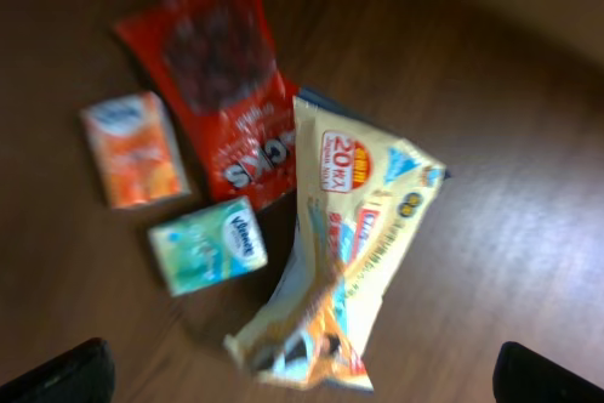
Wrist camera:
Compute the up-down displacement of the red bag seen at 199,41 from the gripper's pointing axis in the gripper's own frame. 6.9 cm up
How far ahead along the tool axis is the red bag from the TCP? Roughly 25.9 cm
In this image, how far are the gripper's fingertips from the orange pack seen at 126,121? Roughly 24.9 cm
Quick one: fingertip distance to the teal pack seen at 210,248? Roughly 22.0 cm
Determine whether the red bag is positioned to the right of the gripper in the frame. Write 1 for yes and 0 for no. 0
